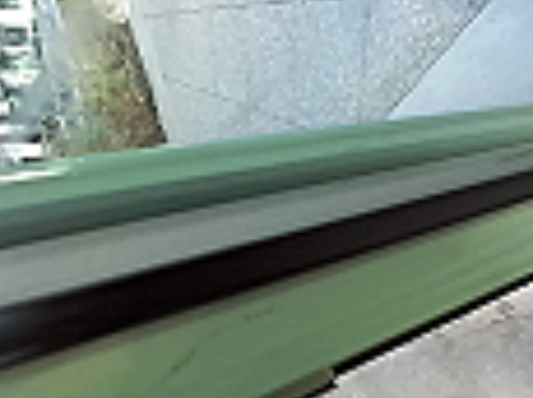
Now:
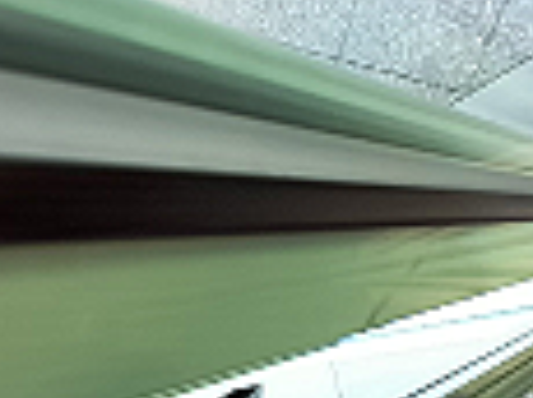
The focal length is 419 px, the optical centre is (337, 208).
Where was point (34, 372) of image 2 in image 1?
out of view
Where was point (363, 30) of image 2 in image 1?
out of view
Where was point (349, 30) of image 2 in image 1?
out of view
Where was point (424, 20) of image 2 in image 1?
out of view
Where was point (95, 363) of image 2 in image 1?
out of view
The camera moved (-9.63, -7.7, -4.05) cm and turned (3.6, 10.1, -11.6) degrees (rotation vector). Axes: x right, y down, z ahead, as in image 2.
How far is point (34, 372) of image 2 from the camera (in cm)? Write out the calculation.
Same point in image 1: out of view, so can't triangulate
Depth ≈ 13.5 cm
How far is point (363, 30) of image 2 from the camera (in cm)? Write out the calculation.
Same point in image 1: out of view, so can't triangulate
Depth ≈ 107.8 cm
